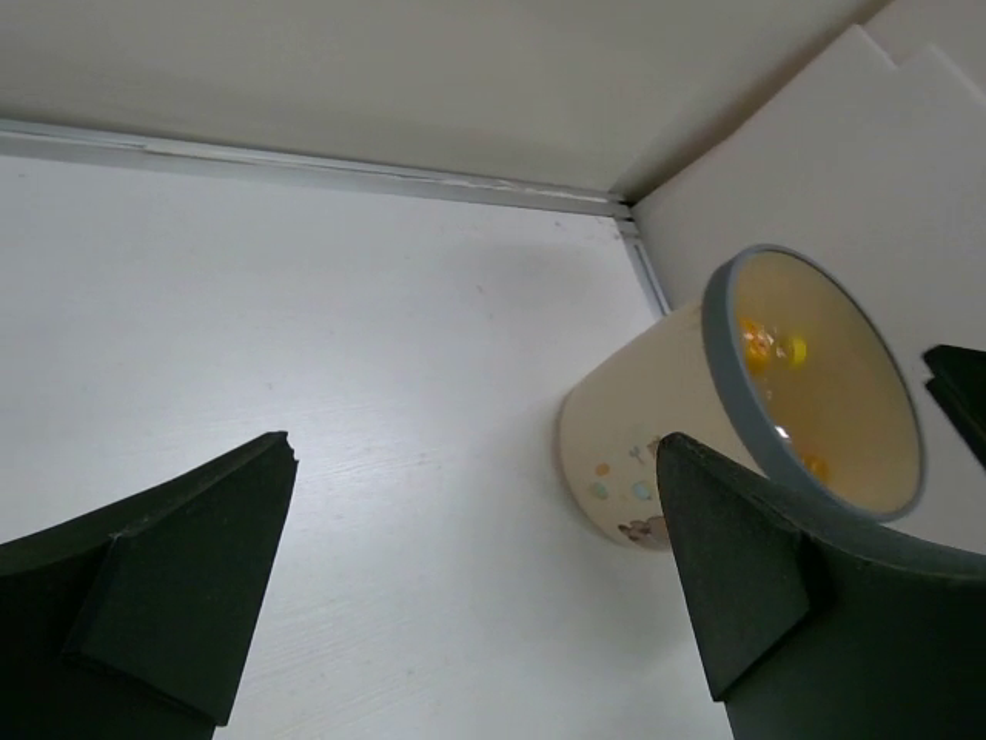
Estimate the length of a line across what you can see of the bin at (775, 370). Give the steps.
True size ≈ 31.5 cm
Opposite edges: (561, 415), (900, 373)
Size in pixels = √((900 - 561)² + (415 - 373)²) = 342 px
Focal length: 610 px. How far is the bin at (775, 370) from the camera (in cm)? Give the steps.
Distance from the camera = focal length × true size / size in pixels = 610 × 31.5 / 342 = 56.2 cm
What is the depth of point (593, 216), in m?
0.827
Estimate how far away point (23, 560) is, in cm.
7.3
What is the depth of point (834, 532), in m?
0.083
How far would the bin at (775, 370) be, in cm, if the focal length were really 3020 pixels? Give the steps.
Distance from the camera = focal length × true size / size in pixels = 3020 × 31.5 / 342 = 278.2 cm
